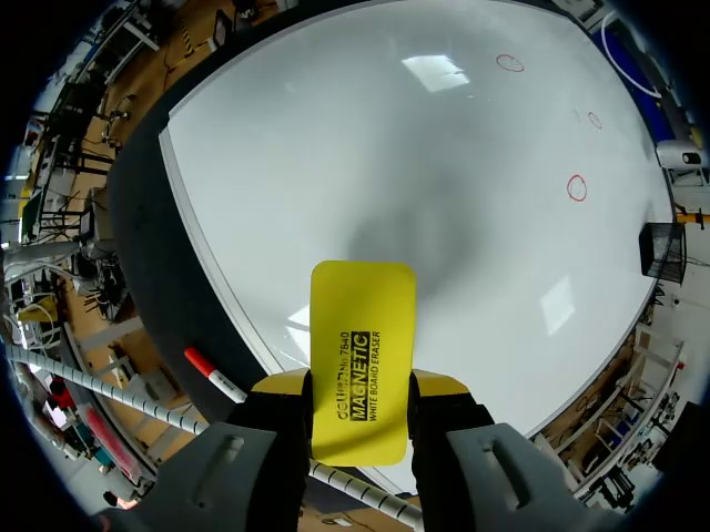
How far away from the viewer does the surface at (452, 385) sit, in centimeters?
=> About 8.1 centimeters
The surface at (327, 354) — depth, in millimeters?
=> About 92 millimeters
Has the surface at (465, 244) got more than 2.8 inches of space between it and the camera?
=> Yes
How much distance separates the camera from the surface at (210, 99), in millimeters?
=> About 155 millimeters
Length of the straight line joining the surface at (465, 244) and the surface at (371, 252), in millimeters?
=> About 74 millimeters
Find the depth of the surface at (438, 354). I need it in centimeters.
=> About 17.9 centimeters
